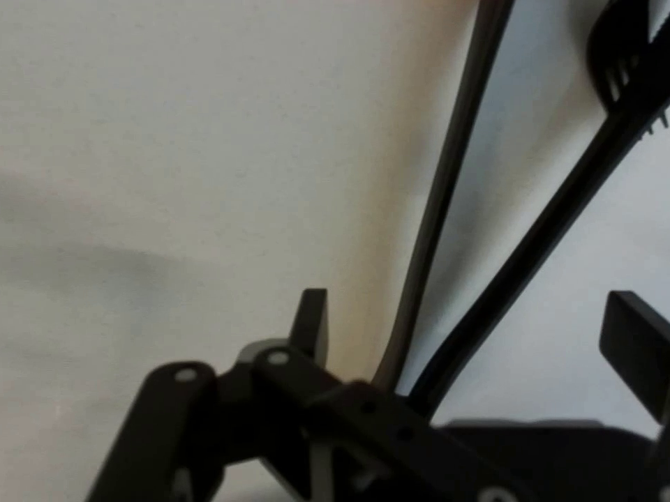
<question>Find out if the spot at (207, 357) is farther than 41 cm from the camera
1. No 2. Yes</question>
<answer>1. No</answer>
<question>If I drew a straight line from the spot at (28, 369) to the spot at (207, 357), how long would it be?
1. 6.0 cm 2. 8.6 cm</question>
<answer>1. 6.0 cm</answer>
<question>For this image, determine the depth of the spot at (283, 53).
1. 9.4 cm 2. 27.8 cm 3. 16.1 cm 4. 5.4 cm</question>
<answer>3. 16.1 cm</answer>
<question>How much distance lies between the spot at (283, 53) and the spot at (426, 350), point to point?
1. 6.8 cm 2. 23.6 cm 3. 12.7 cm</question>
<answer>3. 12.7 cm</answer>
